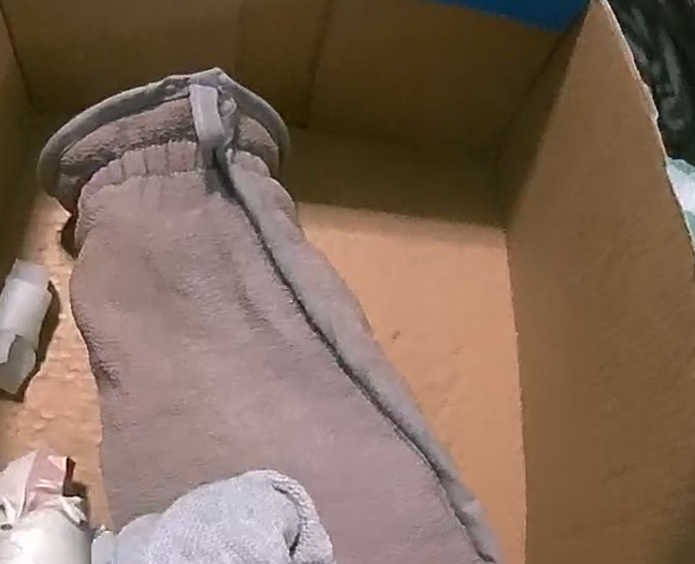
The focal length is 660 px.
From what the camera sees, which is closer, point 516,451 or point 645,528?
point 645,528

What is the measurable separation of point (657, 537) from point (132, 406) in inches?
6.31

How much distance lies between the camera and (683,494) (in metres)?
0.161

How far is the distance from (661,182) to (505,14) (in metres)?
0.091

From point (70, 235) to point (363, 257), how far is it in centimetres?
12.1

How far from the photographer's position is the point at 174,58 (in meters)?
0.254

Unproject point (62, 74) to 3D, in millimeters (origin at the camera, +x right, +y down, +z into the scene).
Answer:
(-115, -94, 254)

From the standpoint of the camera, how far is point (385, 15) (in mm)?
239

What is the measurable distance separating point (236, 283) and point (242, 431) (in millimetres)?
48

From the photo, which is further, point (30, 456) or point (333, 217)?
point (333, 217)

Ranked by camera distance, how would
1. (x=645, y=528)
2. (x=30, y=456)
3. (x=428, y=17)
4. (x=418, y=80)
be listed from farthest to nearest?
(x=418, y=80), (x=428, y=17), (x=30, y=456), (x=645, y=528)

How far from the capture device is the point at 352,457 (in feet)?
0.616

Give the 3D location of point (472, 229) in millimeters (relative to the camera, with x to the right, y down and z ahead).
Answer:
(56, -25, 295)

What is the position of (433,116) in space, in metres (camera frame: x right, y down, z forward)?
(0.040, -0.075, 0.291)

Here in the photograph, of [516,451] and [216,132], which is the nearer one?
[216,132]

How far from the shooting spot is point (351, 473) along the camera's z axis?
0.185 metres

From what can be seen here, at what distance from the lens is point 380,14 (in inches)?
9.36

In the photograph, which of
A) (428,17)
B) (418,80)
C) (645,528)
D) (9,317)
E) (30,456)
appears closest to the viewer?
(645,528)

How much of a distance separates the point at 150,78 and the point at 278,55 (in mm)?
55

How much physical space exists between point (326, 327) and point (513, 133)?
145 millimetres

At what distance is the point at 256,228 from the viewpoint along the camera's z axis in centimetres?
21.8

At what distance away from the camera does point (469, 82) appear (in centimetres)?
27.0

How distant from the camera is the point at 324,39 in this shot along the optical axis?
250 millimetres
